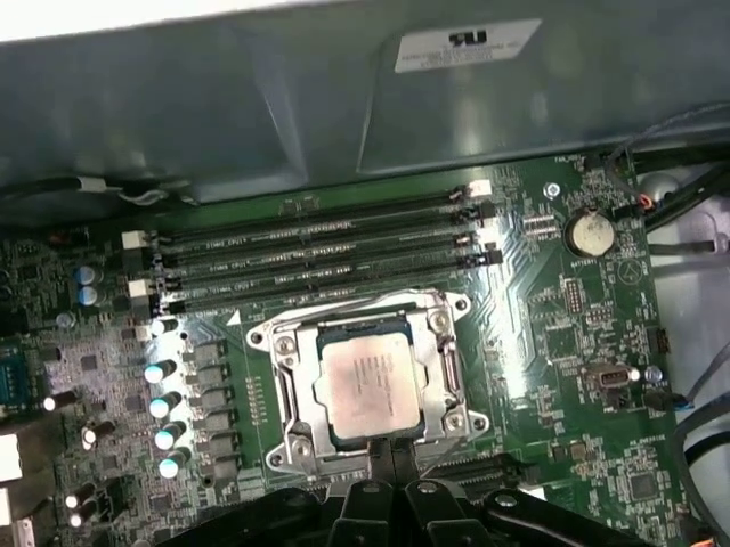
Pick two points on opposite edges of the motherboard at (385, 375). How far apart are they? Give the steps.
Physical size ≈ 28.7 cm
Edges: (41, 414), (667, 345)
Apparent size = √((667 - 41)² + (414 - 345)²) = 630 px
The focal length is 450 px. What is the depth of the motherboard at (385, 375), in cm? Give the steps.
Depth = focal length × physical size / apparent size = 450 × 28.7 / 630 = 20.5 cm
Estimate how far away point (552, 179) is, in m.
0.216
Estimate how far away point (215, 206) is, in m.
0.206
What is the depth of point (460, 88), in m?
0.125
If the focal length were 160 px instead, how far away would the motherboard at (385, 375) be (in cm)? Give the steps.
Depth = focal length × physical size / apparent size = 160 × 28.7 / 630 = 7.3 cm
